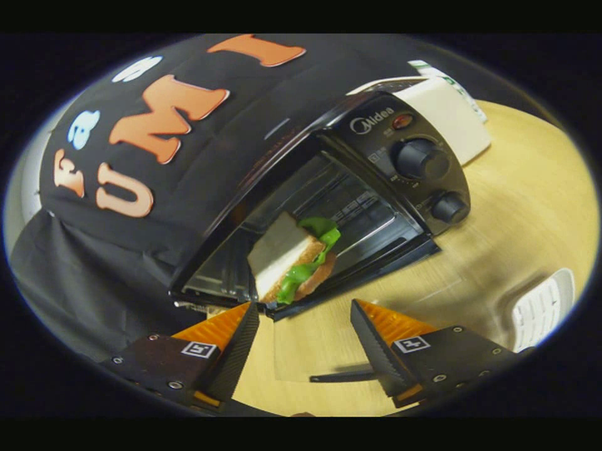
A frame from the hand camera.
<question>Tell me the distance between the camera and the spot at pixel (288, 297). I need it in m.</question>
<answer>About 0.204 meters</answer>
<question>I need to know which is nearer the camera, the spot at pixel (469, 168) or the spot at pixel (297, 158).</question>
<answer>The spot at pixel (297, 158)</answer>
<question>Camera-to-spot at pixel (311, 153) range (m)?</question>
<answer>About 0.124 meters</answer>
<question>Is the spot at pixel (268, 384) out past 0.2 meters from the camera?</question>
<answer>Yes</answer>
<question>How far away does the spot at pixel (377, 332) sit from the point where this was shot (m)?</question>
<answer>About 0.087 meters</answer>
